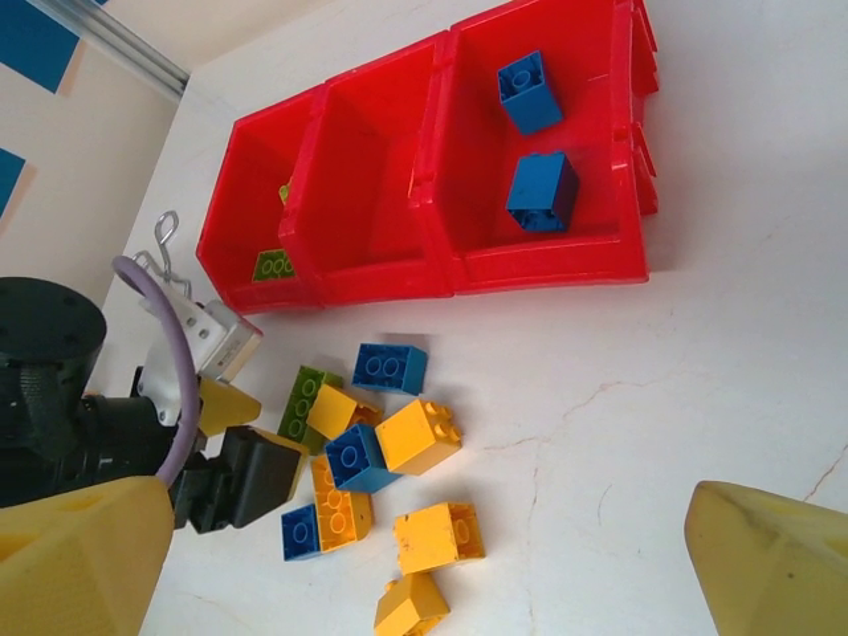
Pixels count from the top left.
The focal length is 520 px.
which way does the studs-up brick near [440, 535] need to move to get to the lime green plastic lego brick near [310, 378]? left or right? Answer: left
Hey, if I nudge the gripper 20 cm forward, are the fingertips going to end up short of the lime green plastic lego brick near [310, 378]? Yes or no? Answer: yes
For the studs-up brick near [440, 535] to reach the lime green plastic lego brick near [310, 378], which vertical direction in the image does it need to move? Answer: up
